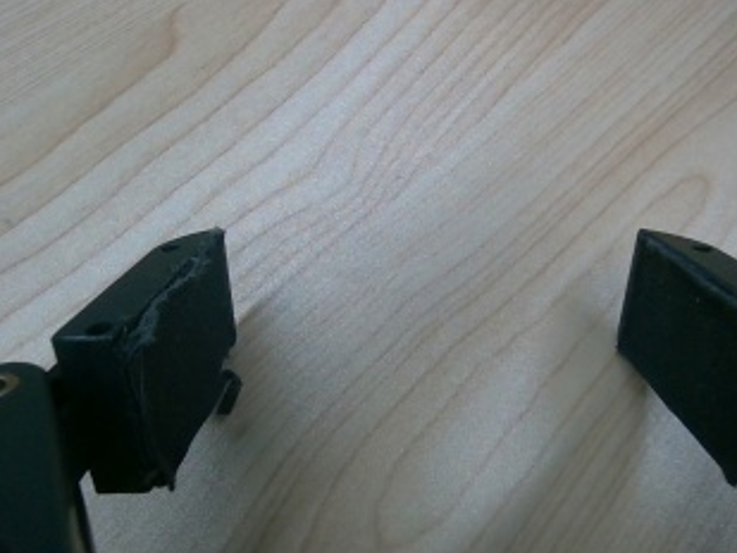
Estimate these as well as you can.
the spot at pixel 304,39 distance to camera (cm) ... 13.6
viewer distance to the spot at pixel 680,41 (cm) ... 13.3
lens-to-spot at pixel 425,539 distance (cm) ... 8.6
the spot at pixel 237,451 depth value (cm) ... 9.4
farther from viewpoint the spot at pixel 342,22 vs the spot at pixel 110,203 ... spot at pixel 342,22
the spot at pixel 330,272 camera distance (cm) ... 10.8
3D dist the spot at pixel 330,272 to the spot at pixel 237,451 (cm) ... 3.8
